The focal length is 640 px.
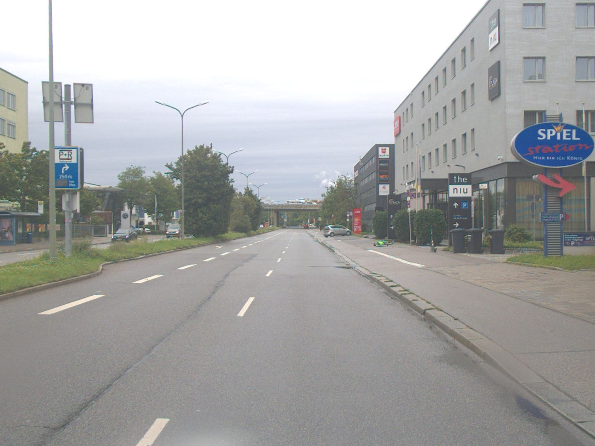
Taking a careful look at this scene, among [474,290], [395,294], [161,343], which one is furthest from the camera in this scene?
[395,294]

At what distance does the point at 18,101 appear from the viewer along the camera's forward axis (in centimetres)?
7968

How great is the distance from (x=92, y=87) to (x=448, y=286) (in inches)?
605

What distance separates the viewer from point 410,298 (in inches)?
516

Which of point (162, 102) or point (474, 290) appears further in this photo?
point (162, 102)

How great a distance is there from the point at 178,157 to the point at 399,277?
4329 cm

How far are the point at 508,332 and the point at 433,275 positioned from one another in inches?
364

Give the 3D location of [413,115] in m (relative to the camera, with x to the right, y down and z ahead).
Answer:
(13.02, -11.57, 71.93)

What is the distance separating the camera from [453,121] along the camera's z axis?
52277 millimetres

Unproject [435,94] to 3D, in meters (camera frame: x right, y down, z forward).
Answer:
(12.79, -11.38, 59.26)

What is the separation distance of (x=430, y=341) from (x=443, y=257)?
1840cm

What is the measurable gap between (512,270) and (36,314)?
41.7 feet

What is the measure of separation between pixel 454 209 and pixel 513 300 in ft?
66.6

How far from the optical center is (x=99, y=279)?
18.0 m

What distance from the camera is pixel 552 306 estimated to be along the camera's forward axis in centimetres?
1064

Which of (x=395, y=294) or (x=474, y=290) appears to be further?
(x=395, y=294)

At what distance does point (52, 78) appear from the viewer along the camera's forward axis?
759 inches

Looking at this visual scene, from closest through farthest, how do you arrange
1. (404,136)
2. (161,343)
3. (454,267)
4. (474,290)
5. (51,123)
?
(161,343) → (474,290) → (51,123) → (454,267) → (404,136)

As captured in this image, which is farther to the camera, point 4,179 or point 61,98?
point 4,179

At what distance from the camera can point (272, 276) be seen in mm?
19528

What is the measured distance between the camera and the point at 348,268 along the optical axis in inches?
945

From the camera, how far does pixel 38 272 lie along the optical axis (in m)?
15.9

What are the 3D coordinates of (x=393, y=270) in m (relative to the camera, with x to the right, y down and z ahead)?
(3.15, 1.49, 20.99)
